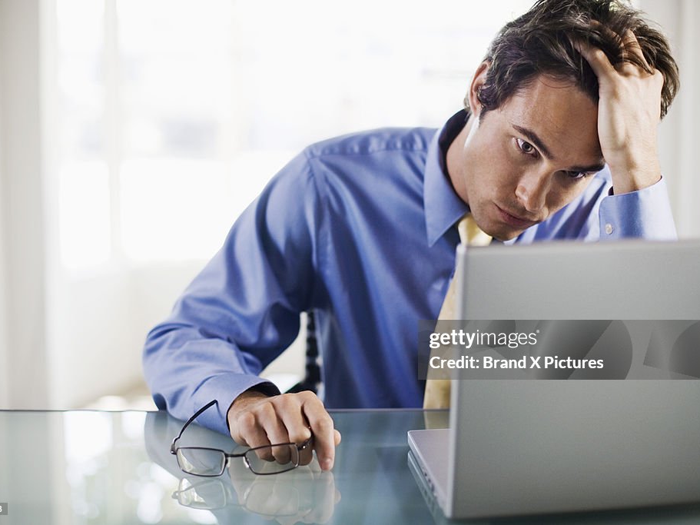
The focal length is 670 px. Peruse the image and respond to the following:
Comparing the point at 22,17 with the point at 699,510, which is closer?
the point at 699,510

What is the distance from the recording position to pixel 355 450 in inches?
34.8

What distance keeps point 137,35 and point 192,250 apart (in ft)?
4.41

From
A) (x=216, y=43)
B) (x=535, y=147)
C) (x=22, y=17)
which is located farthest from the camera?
(x=216, y=43)

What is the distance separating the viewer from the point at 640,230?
121 centimetres

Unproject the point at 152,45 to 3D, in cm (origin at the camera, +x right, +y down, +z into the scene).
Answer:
(-120, -132, 406)

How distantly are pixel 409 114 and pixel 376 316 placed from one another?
2.93m

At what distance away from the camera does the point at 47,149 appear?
2.76 meters

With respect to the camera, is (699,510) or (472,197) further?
(472,197)

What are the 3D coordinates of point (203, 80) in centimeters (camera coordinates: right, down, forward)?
(-92, -114, 418)

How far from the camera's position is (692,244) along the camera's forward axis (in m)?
0.62

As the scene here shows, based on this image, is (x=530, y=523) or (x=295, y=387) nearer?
(x=530, y=523)

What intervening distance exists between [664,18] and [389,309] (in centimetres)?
186

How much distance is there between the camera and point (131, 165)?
4.12 meters

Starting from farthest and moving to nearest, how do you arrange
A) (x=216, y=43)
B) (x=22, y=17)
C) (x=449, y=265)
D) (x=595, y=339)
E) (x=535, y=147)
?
1. (x=216, y=43)
2. (x=22, y=17)
3. (x=449, y=265)
4. (x=535, y=147)
5. (x=595, y=339)

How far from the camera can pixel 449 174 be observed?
146cm

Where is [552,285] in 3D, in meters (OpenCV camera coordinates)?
(0.18, 0.02, 0.59)

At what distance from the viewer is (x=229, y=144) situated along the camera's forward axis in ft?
14.0

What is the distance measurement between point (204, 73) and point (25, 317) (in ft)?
6.62

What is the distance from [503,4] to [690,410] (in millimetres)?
3961

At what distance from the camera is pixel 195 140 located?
13.9ft

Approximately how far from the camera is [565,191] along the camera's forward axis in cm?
128

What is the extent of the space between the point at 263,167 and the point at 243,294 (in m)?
3.04
